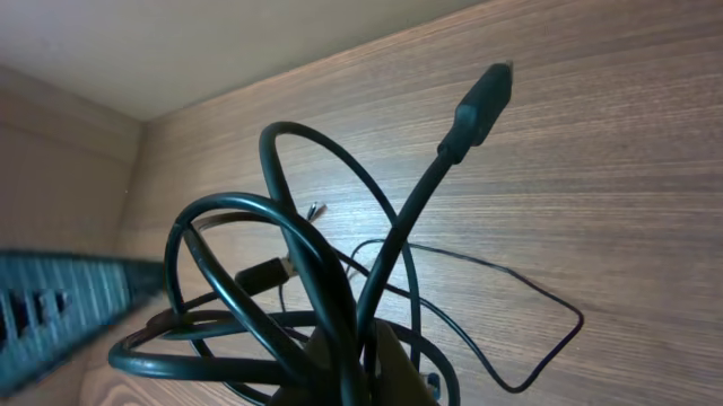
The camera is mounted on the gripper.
Please tell me the depth of the spot at pixel x=654, y=333 as seen from the camera. (in m)
Answer:
approx. 0.270 meters
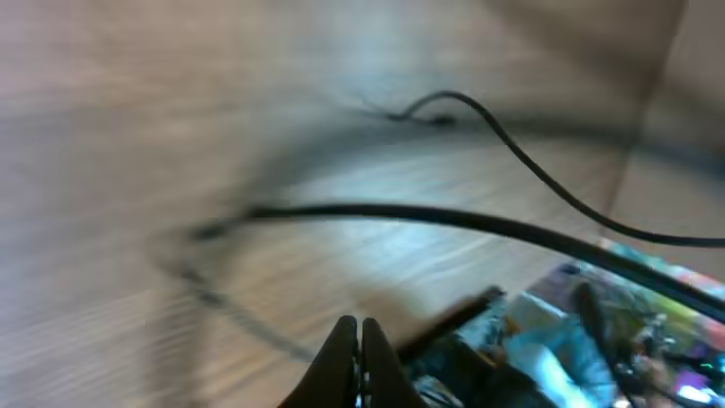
Please tell me the depth of the spot at pixel x=198, y=120 as seen from the camera. (in m)
Answer:
approx. 0.231 meters
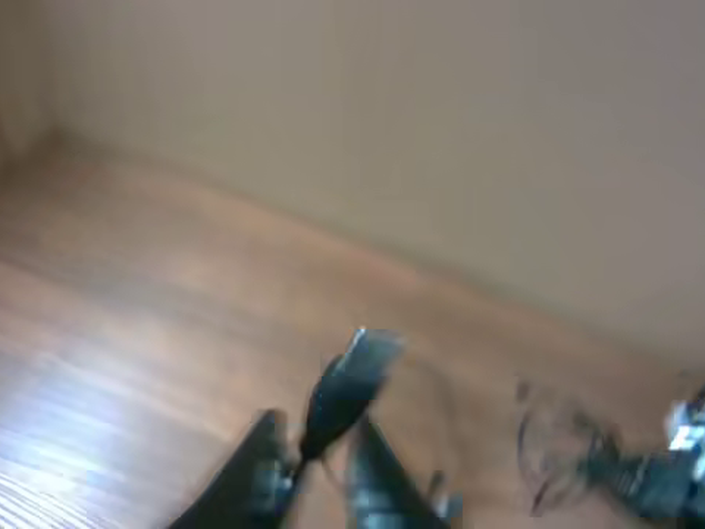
Please tell me the depth of the spot at pixel x=265, y=365 as seen from the camera. (in m)
Answer:
approx. 0.639 meters
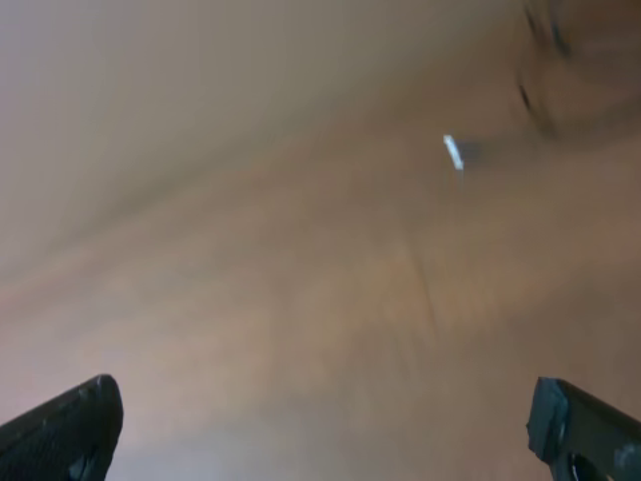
Please tell me the depth of the pale plug at x=453, y=151 as seen from the camera. (in m)
Answer:
approx. 0.391 meters
